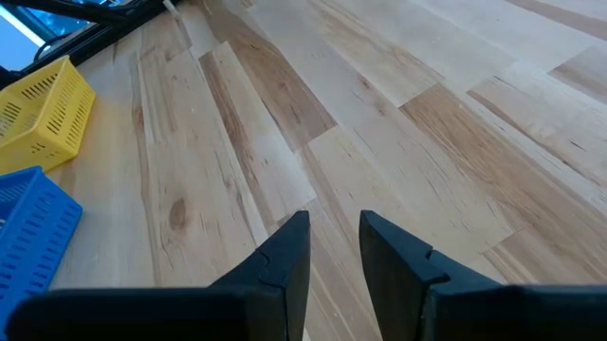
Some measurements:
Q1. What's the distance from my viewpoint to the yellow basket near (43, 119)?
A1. Estimated at 13.2 inches.

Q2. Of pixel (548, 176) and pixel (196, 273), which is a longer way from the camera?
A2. The farther one is pixel (196, 273).

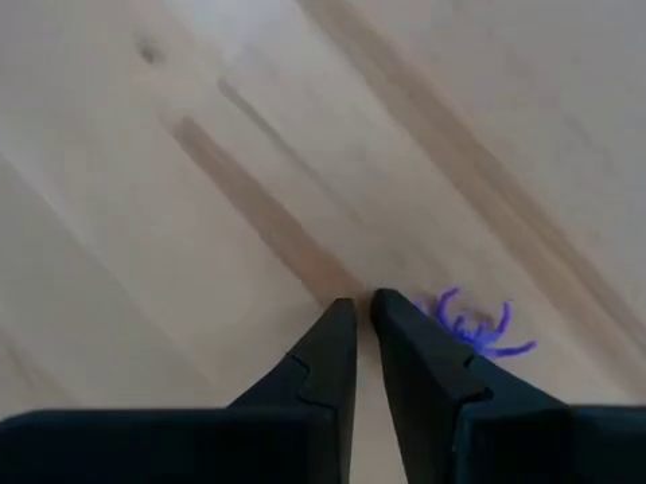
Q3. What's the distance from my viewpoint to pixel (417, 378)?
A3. Estimated at 3.0 inches.

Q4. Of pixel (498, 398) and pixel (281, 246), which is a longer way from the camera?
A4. The farther one is pixel (281, 246).

